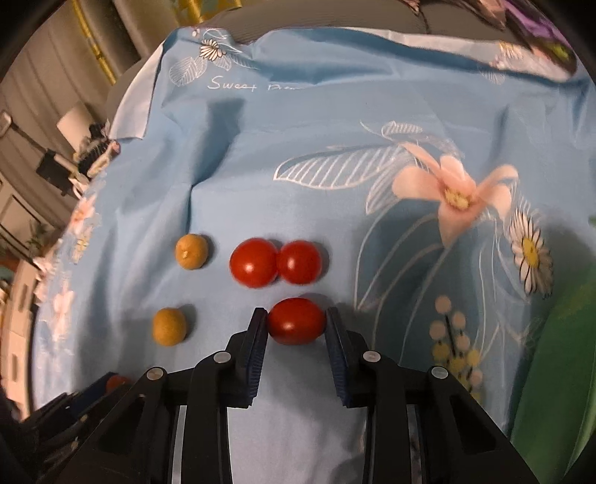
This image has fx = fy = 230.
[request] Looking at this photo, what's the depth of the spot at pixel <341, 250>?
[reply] 0.141 metres
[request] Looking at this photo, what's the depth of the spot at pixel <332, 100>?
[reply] 0.256 metres
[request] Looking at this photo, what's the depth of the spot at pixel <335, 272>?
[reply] 0.139 metres
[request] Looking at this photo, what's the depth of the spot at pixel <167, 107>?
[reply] 0.281 metres
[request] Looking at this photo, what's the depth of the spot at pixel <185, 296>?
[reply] 0.157 metres
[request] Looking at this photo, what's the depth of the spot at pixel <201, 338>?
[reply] 0.138 metres
